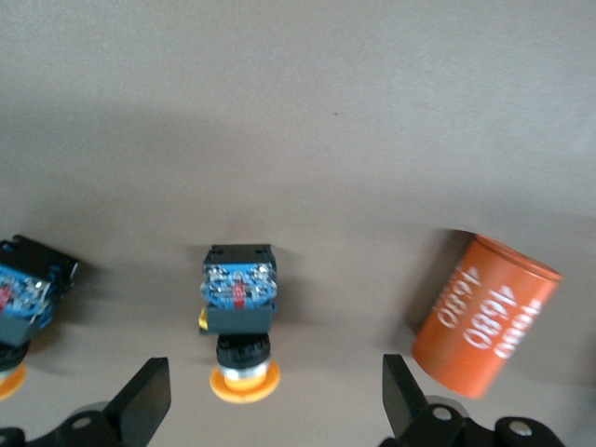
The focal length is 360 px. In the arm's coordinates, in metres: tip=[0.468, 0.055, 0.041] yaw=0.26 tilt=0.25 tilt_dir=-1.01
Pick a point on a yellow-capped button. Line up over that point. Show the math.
Yellow-capped button: at (241, 317)
Spot straight below the gripper: (276, 305)
Gap right in the picture ≈ -0.017 m
Gap up in the picture ≈ 0.012 m, after correcting for the viewing angle (in raw pixels, the point is below the landing spot)
Picture right, in the arm's axes = (cos(yaw), sin(yaw)) = (cos(0.26), sin(0.26)) = (0.966, 0.257)
Picture up, in the arm's axes = (-sin(yaw), cos(yaw)) = (-0.257, 0.966)
Move = gap right × picture right + gap up × picture up = -0.017 × (0.966, 0.257) + 0.012 × (-0.257, 0.966) = (-0.020, 0.007) m
New position = tip + move = (0.468, 0.055) + (-0.020, 0.007) = (0.448, 0.062) m
Distance to move = √((-0.020)² + 0.007²) = 0.021 m
Lined up to begin with (within 0.02 m)? 0.021 ≥ 0.02, so no
